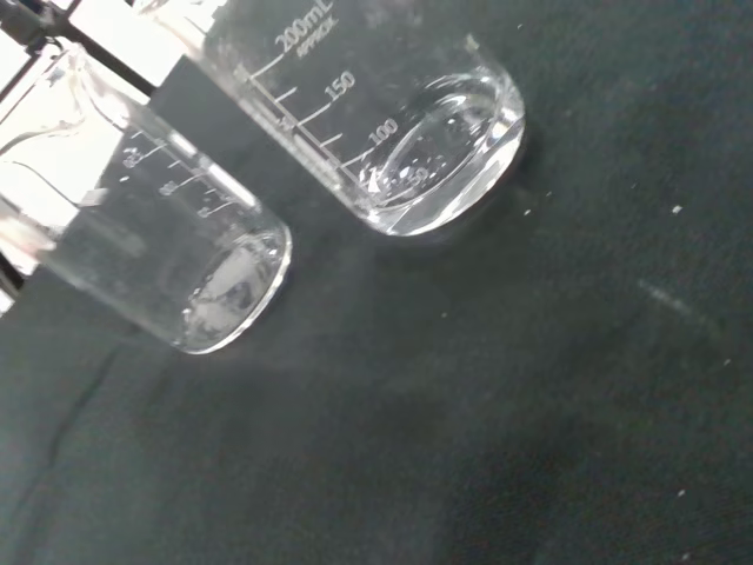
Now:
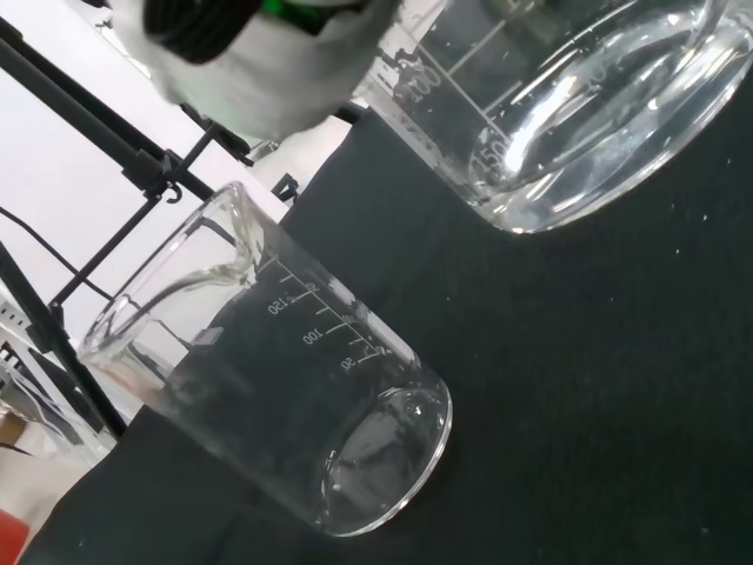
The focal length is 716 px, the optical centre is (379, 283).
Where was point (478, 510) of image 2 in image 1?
[301, 323]
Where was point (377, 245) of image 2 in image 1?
hidden
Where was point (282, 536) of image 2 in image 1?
[155, 359]
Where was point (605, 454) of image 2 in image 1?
[392, 273]
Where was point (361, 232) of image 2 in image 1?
hidden
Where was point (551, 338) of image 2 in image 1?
hidden
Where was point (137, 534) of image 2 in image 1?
[34, 372]
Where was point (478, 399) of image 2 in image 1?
[312, 238]
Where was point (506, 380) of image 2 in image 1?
[334, 221]
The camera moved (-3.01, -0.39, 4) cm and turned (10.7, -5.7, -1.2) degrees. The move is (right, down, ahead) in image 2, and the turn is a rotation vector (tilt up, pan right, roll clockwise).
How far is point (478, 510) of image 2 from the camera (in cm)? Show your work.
Same point in image 1: (301, 323)
Lens distortion: small
Corrected for the turn = (301, 323) rotated by (-10.7, 5.7, 1.2) degrees = (369, 459)
Parallax in x = 369 − 478 = -109 px
Pixels from centre = 369 − 379 = -10 px
Depth = (focal length × move right − pixels from centre × move ahead) ÷ parallax = (716 × (-3.01) − (-10) × 4) ÷ (-109) = (-2155.16 − (-40)) ÷ (-109) = -2115.16 ÷ (-109) = 19.4 cm
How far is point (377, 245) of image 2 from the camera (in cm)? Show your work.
Same point in image 1: hidden, so can't triangulate
Estimated depth ≈ 38.9 cm
